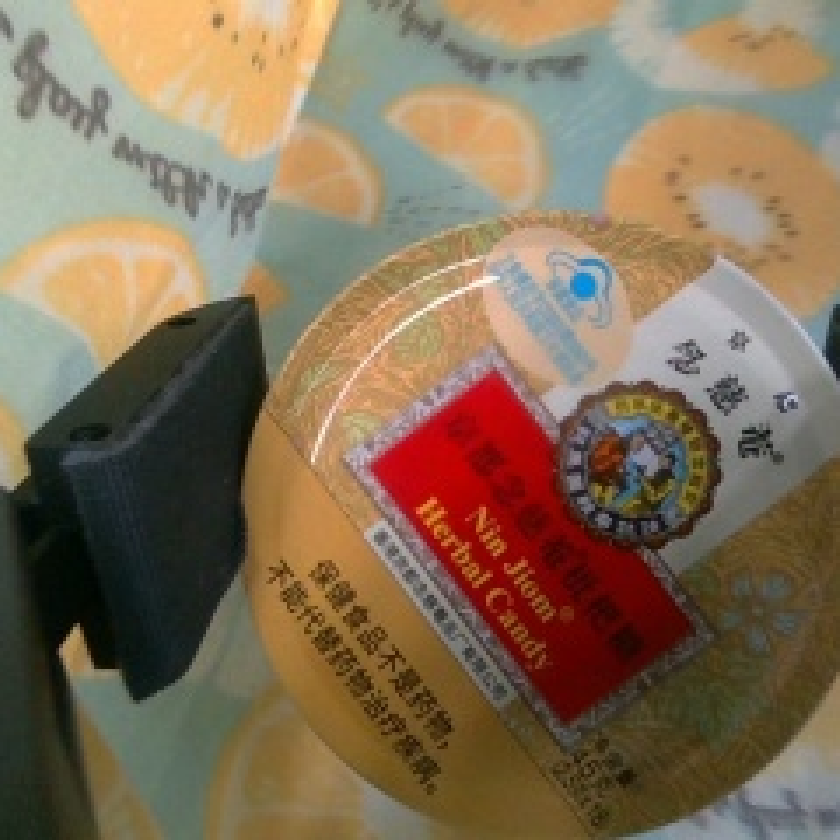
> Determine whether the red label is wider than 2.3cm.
No.
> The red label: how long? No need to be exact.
3cm.
